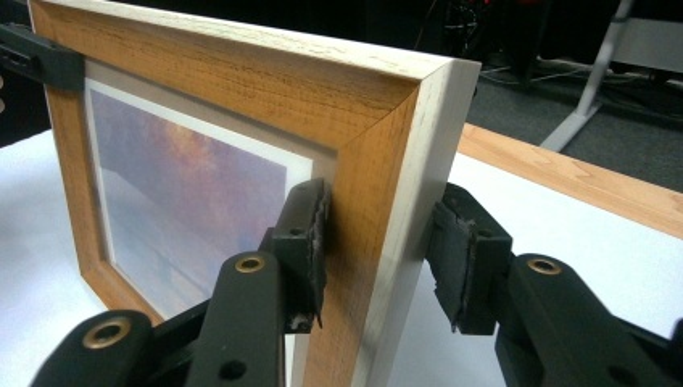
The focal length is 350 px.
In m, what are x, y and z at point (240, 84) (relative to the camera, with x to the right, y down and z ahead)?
(-0.032, -0.035, 0.112)

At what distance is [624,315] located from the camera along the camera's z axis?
21.8cm

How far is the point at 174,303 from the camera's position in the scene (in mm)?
208

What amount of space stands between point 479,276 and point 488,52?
81.35 inches

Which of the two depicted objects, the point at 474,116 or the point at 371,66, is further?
the point at 474,116

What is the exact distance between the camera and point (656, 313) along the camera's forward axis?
0.712 feet

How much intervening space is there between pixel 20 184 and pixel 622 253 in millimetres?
585

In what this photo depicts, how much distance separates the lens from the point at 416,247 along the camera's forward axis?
0.292 feet

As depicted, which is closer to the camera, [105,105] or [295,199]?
[295,199]

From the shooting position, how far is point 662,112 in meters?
1.397

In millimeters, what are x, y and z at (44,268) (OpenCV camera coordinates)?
(-253, 64, 296)

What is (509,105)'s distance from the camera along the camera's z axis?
1554 millimetres

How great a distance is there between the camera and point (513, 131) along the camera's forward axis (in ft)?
4.633

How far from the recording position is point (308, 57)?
88mm

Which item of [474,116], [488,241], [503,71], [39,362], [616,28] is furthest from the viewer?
[503,71]

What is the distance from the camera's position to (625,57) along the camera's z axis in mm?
1247

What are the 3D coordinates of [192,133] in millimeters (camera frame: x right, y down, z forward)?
(-68, -27, 159)

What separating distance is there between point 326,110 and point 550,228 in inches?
10.03

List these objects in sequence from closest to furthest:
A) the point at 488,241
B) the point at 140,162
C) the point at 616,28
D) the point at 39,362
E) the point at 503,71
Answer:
1. the point at 488,241
2. the point at 140,162
3. the point at 39,362
4. the point at 616,28
5. the point at 503,71

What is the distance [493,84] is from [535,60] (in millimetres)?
296

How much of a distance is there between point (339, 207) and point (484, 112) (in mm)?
1617

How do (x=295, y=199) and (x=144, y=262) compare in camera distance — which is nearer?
(x=295, y=199)

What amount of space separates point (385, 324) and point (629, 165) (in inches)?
59.37
